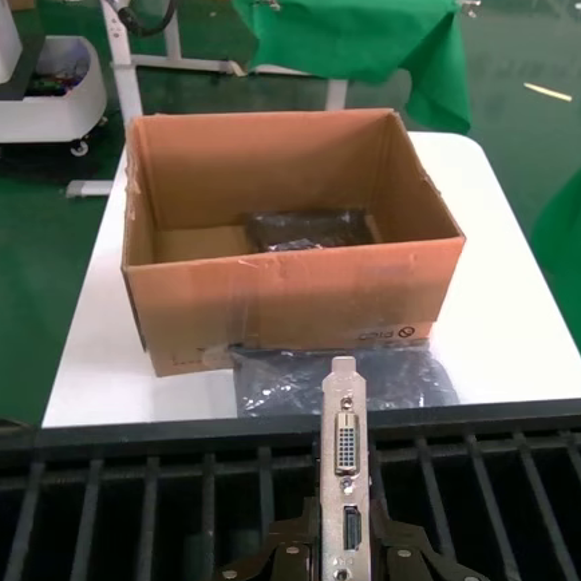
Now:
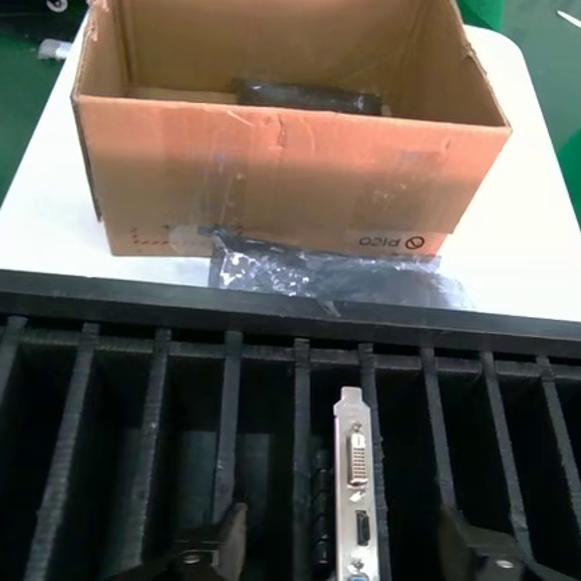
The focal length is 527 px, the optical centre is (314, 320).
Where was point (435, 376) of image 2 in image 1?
[430, 462]
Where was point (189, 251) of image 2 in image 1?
[218, 364]
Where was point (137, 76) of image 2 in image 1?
[160, 224]
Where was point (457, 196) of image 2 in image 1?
[432, 293]
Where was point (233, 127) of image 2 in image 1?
[244, 271]
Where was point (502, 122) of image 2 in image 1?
[457, 232]
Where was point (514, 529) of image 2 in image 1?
out of view
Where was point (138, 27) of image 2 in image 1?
[157, 187]
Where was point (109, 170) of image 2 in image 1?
[153, 317]
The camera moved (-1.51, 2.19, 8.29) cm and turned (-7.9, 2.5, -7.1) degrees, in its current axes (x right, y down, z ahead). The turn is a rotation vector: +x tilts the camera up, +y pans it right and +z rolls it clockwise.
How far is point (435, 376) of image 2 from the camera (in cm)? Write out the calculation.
Match in image 1: (430, 462)
Lens distortion: small
Without the rotation = (430, 462) rotated by (7.9, -2.5, 7.1) degrees = (390, 397)
Disparity in x = 390 - 435 = -45 px
Pixels from centre = 390 - 314 = 76 px
Depth = (focal length × move right - pixels from centre × move ahead) / disparity = (527 × (-1.51) - 76 × 8.29) / (-45) = (-795.77 - 630.04) / (-45) = -1425.81 / (-45) = 31.7 cm
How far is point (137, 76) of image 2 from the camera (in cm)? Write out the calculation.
Match in image 1: (160, 224)
Lens distortion: small
Without the rotation = (160, 224) rotated by (7.9, -2.5, 7.1) degrees = (147, 124)
Disparity in y = 124 - 76 = 48 px
Pixels from centre = 124 - 320 = -196 px
Depth = (focal length × move down - pixels from centre × move ahead) / disparity = (527 × 2.19 - (-196) × 8.29) / 48 = (1154.13 - (-1624.84)) / 48 = 2778.97 / 48 = 57.9 cm
